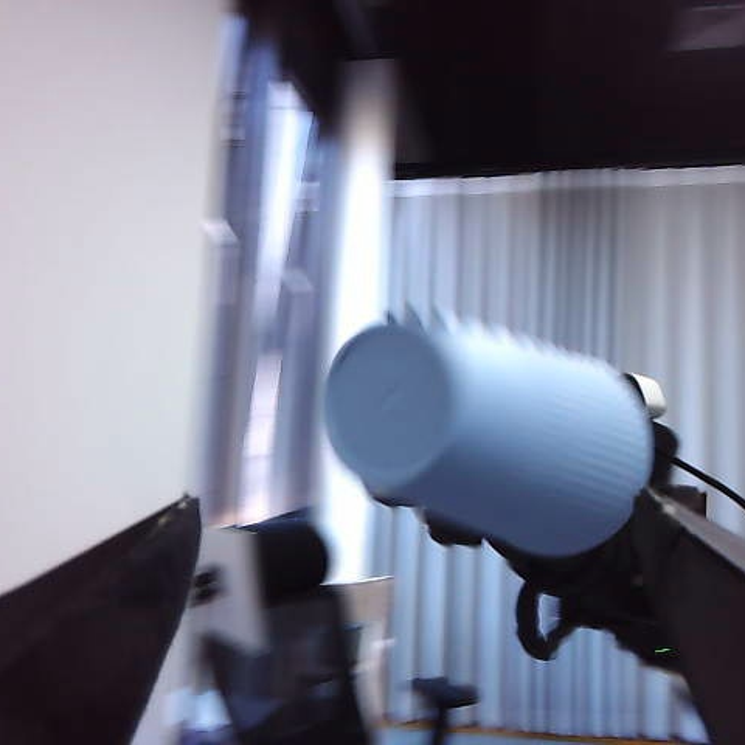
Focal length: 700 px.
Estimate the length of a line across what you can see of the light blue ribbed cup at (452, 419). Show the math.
True span: about 12.1 cm
Edge pixels: (328, 378), (644, 483)
Apparent span = sqrt((644 - 328)^2 + (483 - 378)^2) = 333 px
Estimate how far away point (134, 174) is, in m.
1.302
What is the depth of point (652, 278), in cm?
325.7
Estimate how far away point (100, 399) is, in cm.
128.7
